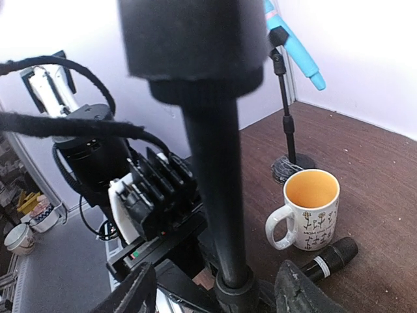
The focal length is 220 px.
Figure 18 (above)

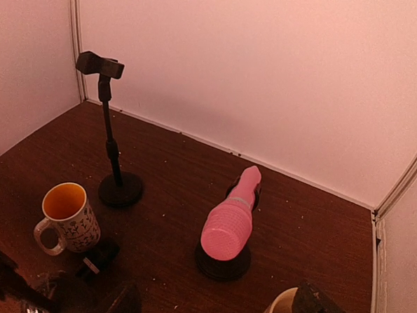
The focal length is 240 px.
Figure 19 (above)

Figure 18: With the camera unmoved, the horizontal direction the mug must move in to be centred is left.
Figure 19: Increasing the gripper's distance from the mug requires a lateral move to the right.
